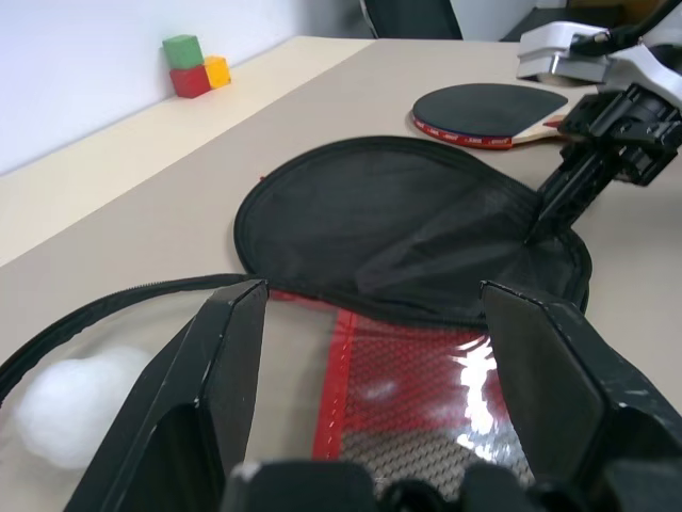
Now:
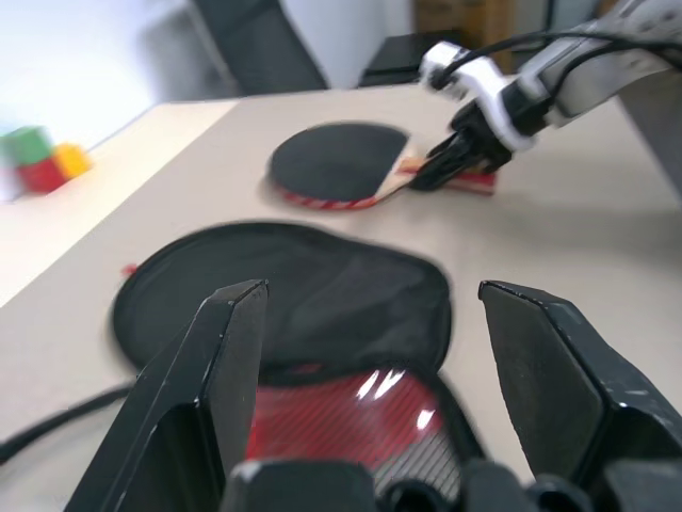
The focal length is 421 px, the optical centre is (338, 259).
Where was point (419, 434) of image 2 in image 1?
hidden
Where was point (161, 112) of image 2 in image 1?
[299, 42]
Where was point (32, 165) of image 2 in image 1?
[183, 71]
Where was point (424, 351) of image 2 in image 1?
hidden
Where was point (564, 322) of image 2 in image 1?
on the gripper
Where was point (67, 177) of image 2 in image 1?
[210, 87]
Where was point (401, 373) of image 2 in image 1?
hidden
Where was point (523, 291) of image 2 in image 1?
on the gripper
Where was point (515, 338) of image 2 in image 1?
on the gripper
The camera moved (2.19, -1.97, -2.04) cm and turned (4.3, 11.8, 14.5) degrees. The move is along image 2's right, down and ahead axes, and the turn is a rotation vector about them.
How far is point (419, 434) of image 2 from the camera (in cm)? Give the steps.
Match in image 1: hidden, so can't triangulate
Depth ≈ 23.4 cm
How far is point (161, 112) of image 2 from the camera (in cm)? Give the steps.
Match in image 1: (299, 42)
Lens distortion: small
Without the rotation = (299, 42) rotated by (-4.3, -11.8, -14.5) degrees = (161, 98)
Disparity in y = 98 - 112 = -14 px
Pixels from centre = 98 - 259 = -161 px
Depth = (focal length * move down - pixels from centre * move ahead) / disparity = (421 * (-1.97) - (-161) * (-2.04)) / (-14) = (-829.37 - 328.44) / (-14) = -1157.81 / (-14) = 82.7 cm
